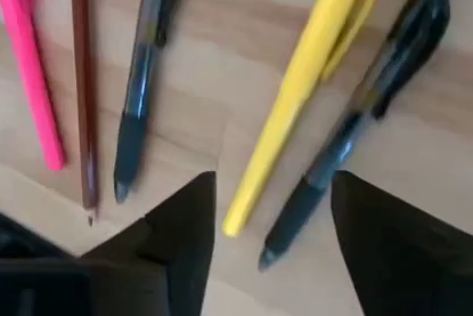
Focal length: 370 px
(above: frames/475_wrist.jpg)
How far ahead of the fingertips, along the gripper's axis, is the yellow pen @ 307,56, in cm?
Still 2.8 centimetres.
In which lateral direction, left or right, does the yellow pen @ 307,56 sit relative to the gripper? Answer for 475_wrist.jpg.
Right, as far as I can tell.
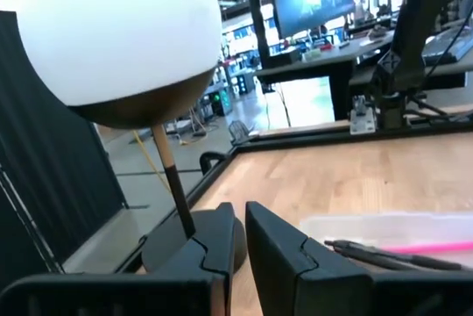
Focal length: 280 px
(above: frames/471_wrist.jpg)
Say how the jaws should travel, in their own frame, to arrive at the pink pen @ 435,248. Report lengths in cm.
Travel 23.4 centimetres to the right, 13.8 centimetres down and 15.9 centimetres forward.
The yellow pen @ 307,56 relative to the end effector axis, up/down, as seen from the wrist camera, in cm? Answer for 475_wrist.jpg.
That's 3.2 centimetres up, gripper frame.
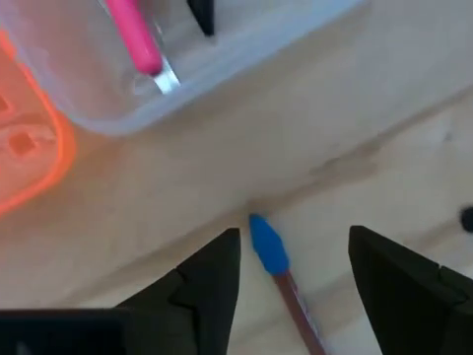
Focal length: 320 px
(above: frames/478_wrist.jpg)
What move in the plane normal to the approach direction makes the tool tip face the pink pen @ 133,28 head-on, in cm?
4.9 centimetres to the left and 6.6 centimetres up in the end effector's frame.
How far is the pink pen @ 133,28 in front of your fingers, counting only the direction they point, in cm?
0.7 centimetres forward.
